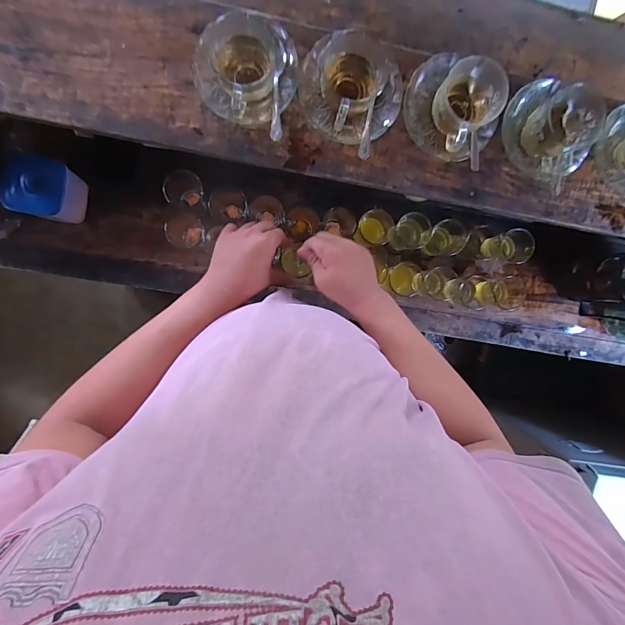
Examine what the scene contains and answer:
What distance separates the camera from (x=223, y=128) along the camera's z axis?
0.497 meters

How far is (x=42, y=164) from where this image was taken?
0.525 metres

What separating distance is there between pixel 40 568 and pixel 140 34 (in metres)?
0.593

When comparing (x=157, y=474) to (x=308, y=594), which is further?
(x=157, y=474)

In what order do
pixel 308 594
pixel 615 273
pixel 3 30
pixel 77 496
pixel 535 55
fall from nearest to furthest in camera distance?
pixel 308 594, pixel 77 496, pixel 3 30, pixel 615 273, pixel 535 55

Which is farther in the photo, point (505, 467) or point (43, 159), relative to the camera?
point (43, 159)

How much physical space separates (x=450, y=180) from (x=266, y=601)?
538 millimetres

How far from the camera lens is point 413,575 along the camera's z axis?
0.191 m

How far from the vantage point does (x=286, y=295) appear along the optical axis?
0.545m

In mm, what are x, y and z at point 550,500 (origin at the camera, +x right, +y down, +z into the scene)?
(219, 173, 326)

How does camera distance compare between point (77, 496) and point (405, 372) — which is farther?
point (405, 372)

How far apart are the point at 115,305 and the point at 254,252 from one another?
3.837 feet

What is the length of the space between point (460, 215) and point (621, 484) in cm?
67.2

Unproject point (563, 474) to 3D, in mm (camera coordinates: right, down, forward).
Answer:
(257, 166, 364)

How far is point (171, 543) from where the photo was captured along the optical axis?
189 mm

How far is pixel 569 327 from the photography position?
707 mm

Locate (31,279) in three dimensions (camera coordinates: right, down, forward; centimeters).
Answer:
(-103.2, -12.0, 130.4)

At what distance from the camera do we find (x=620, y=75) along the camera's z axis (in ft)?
2.181

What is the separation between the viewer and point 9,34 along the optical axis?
464mm

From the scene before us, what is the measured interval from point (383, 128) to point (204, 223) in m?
0.336

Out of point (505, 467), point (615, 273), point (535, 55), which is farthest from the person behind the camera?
point (535, 55)

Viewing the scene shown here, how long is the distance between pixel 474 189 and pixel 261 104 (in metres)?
0.331

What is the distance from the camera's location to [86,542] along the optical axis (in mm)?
187
